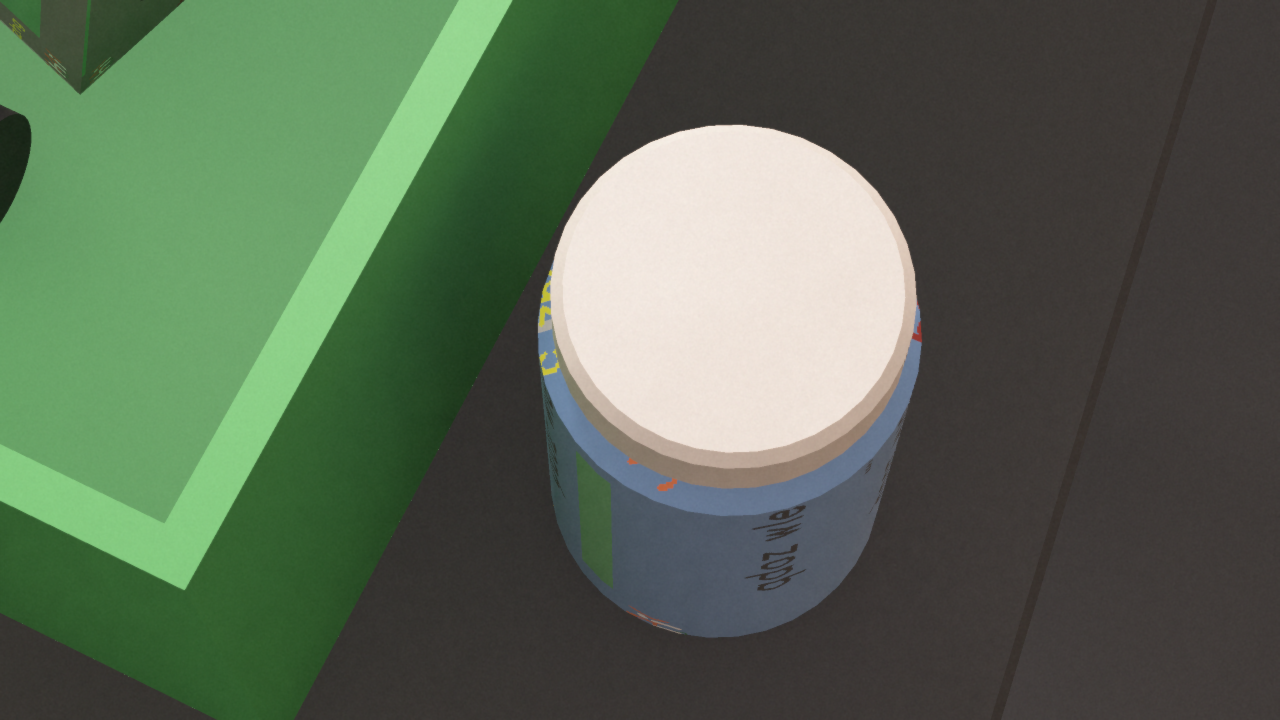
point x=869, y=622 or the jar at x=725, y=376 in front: jar at x=725, y=376
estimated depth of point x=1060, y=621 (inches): 50
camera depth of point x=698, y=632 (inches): 21
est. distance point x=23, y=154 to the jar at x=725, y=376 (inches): 7
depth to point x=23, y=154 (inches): 22
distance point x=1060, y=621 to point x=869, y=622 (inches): 29
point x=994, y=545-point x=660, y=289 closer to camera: point x=660, y=289
